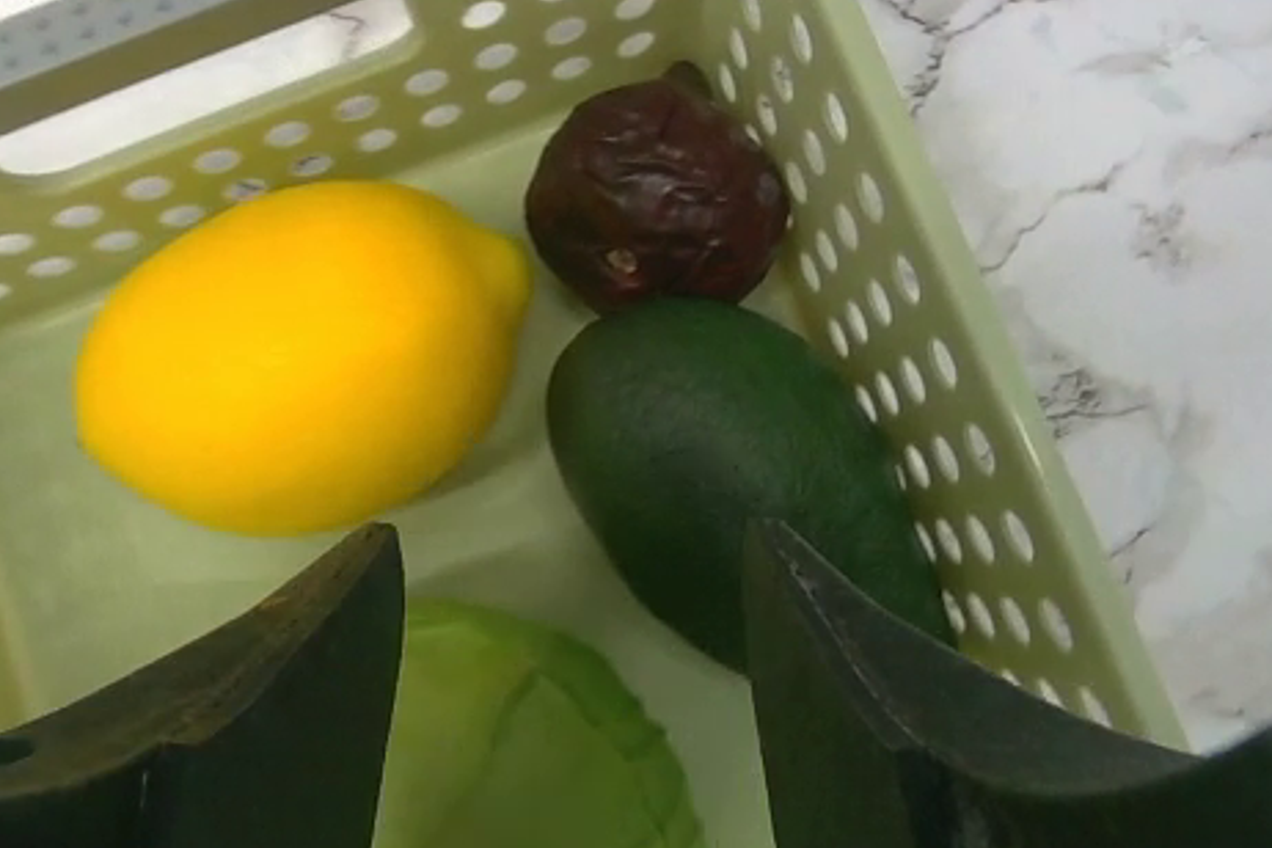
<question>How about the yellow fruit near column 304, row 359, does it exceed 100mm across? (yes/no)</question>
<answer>no</answer>
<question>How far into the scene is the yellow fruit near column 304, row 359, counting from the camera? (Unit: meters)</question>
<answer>From where the picture was taken, the yellow fruit near column 304, row 359 is about 0.181m away.</answer>
